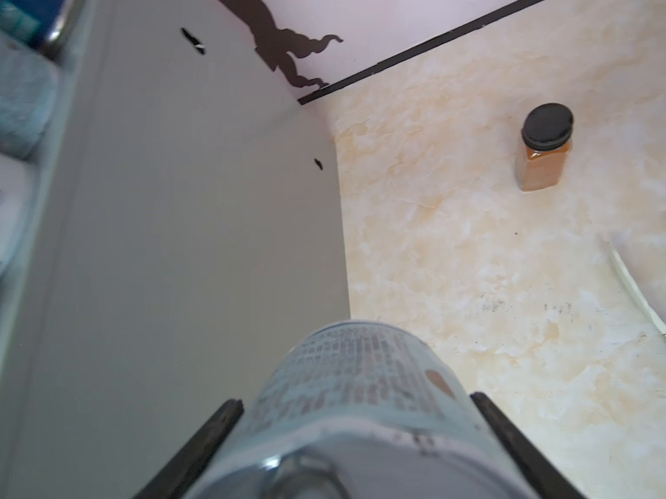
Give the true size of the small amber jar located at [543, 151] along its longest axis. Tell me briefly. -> About 10.0 centimetres.
